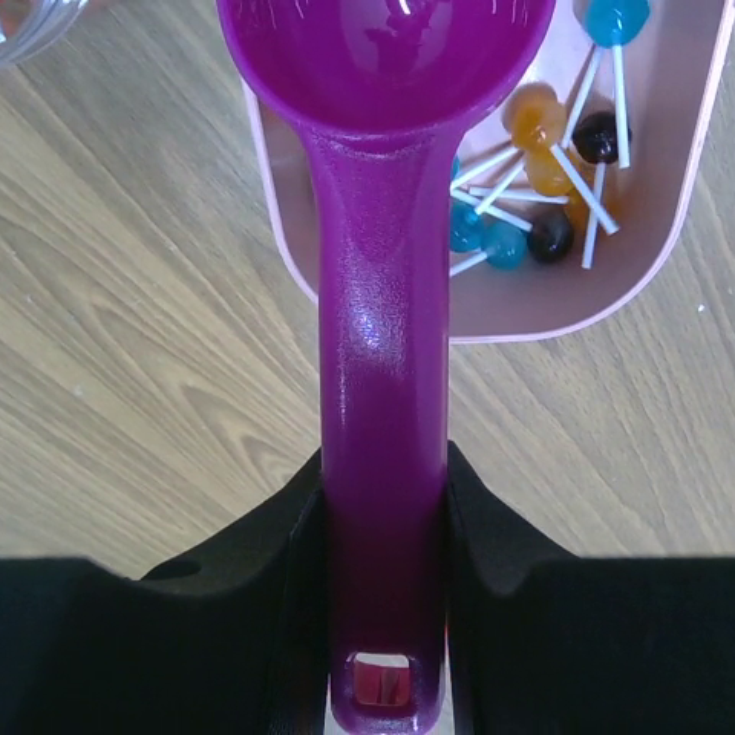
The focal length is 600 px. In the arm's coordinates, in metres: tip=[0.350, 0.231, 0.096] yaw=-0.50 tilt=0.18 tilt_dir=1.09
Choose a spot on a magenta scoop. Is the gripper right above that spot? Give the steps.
Magenta scoop: at (382, 83)
Where the gripper would land: (390, 450)
Offset right in the picture: about 0.002 m
Offset up in the picture: about 0.086 m
Picture right, in the arm's axes = (cos(yaw), sin(yaw)) = (cos(-0.50), sin(-0.50)) = (0.878, -0.479)
Picture up, in the arm's axes = (-sin(yaw), cos(yaw)) = (0.479, 0.878)
Move = offset right * picture right + offset up * picture up = 0.002 * (0.878, -0.479) + 0.086 * (0.479, 0.878) = (0.043, 0.075) m
Goal = tip + move = (0.350, 0.231) + (0.043, 0.075) = (0.393, 0.306) m
Distance to move = sqrt(0.043^2 + 0.075^2) = 0.086 m
Lined up (within 0.02 m)? 0.086 >= 0.02, so no
